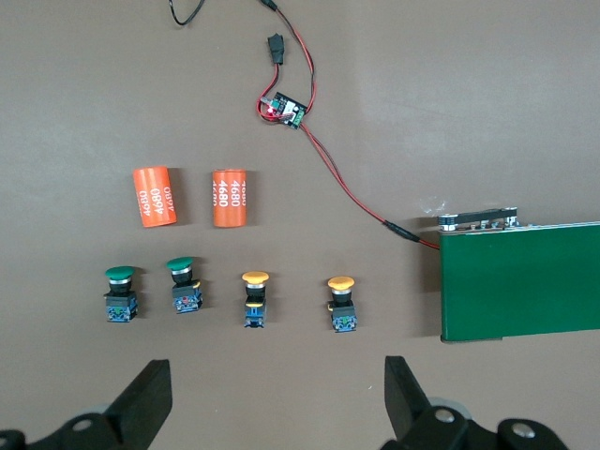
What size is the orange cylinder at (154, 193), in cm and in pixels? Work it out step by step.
Physical size ~ 8.1 cm
Edge pixels: (149, 167), (160, 225)
Apparent size = sqrt((160 - 149)**2 + (225 - 167)**2) = 59 px
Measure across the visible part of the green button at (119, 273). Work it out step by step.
Physical size ~ 3.8 cm
Edge pixels: (105, 273), (132, 273)
Apparent size = 132 - 105 = 27 px
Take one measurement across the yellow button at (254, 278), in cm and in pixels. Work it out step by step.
Physical size ~ 3.8 cm
Edge pixels: (242, 278), (268, 278)
Apparent size = 268 - 242 = 26 px
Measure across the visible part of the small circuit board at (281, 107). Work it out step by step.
Physical size ~ 5.0 cm
Edge pixels: (270, 102), (302, 118)
Apparent size = sqrt((302 - 270)**2 + (118 - 102)**2) = 36 px
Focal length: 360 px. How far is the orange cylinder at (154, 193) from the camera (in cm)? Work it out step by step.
Distance = focal length * physical size / apparent size = 360 * 8.1 / 59 = 49.4 cm
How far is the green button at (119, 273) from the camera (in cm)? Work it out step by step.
Distance = focal length * physical size / apparent size = 360 * 3.8 / 27 = 50.7 cm
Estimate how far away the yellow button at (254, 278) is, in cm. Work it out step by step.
Distance = focal length * physical size / apparent size = 360 * 3.8 / 26 = 52.6 cm
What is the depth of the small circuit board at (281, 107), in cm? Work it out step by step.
Distance = focal length * physical size / apparent size = 360 * 5.0 / 36 = 50.0 cm
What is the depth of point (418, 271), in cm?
55.8
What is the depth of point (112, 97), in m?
0.518
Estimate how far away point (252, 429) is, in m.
0.589
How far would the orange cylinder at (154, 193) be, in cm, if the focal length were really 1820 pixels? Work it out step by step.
Distance = focal length * physical size / apparent size = 1820 * 8.1 / 59 = 249.9 cm
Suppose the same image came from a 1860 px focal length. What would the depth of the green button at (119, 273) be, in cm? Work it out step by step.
Distance = focal length * physical size / apparent size = 1860 * 3.8 / 27 = 261.8 cm
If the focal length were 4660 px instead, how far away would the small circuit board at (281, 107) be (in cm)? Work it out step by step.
Distance = focal length * physical size / apparent size = 4660 * 5.0 / 36 = 647.2 cm
